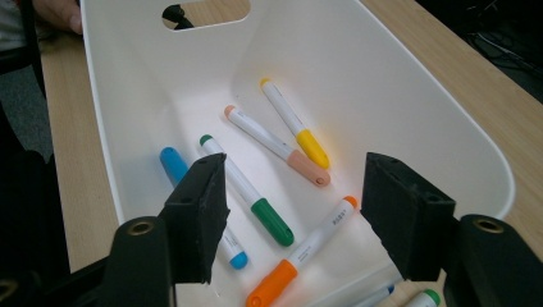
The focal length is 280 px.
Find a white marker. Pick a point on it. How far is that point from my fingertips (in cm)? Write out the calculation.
Where the fingertips would meet: pixel (293, 169), depth ≈ 11.2 cm
White marker: pixel (296, 160), depth ≈ 27.3 cm
Forward = object depth - fingertip depth = 27.3 - 11.2 = 16.1 cm
Right of the fingertips ≈ 1.6 cm
Down from the fingertips ≈ 0.0 cm
Straight-line distance = sqrt(forward^2 + right^2 + down^2) = sqrt(16.1^2 + 1.6^2 + 0.0^2) = 16.2 cm
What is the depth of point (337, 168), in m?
0.284
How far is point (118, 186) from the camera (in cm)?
11.3
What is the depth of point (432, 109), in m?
0.170
